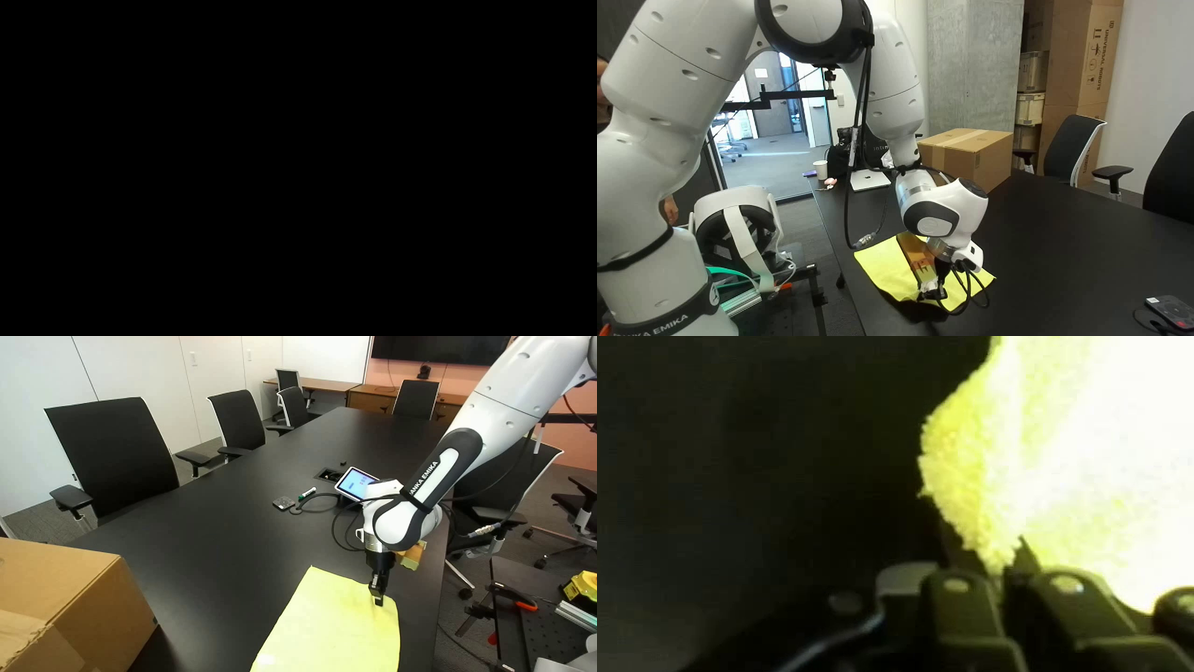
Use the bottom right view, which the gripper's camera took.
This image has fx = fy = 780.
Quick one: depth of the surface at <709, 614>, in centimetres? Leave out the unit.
18.1
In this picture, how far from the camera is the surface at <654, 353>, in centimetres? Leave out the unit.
16.7
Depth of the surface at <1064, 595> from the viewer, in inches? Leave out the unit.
5.1
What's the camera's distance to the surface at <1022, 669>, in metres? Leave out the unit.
0.103
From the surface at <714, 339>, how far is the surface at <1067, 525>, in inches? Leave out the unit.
3.6
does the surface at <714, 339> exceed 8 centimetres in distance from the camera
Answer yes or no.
yes
